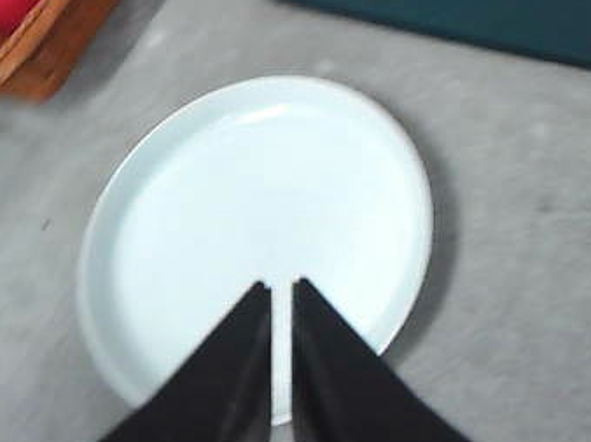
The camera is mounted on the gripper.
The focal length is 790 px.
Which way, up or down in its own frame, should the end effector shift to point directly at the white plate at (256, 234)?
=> down
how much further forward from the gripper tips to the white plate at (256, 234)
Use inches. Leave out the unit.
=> 9.8
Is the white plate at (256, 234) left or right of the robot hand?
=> left
